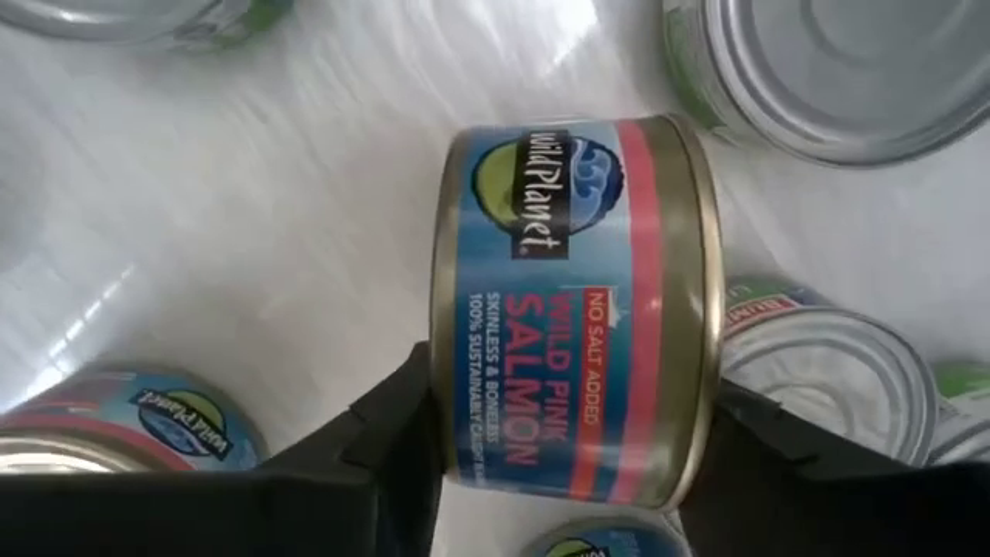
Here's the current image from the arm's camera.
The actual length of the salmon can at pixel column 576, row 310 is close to 2.6 inches.
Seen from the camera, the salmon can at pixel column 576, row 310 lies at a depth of 2.9 inches.
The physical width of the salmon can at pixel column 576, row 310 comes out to 1.7 inches.
